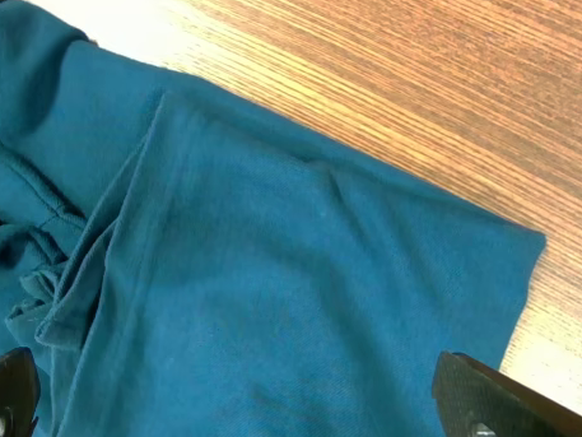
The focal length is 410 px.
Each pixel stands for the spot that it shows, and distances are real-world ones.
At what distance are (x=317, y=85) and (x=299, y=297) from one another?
112 millimetres

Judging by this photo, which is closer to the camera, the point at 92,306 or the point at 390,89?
the point at 92,306

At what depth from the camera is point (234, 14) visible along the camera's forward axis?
22.4 cm

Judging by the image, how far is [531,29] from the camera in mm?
219

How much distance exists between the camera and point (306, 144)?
21.9 cm

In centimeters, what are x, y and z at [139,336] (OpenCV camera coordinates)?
(-7.9, 6.2, 20.7)

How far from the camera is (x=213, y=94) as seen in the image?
0.714ft

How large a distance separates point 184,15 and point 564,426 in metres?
0.237

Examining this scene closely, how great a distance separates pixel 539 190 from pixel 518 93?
1.96 inches

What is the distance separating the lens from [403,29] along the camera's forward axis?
0.221 meters

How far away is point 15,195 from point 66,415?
11.7 centimetres

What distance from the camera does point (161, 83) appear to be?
0.706 feet

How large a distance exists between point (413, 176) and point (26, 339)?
0.721ft

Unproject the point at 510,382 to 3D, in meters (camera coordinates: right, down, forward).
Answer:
(0.040, 0.030, 0.080)

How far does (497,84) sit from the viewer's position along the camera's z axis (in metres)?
0.220

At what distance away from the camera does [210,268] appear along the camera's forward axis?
213 mm

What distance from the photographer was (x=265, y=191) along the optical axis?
216mm

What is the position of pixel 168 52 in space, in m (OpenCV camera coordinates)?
(-0.069, -0.093, 0.226)

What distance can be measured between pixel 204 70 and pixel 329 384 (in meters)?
0.180
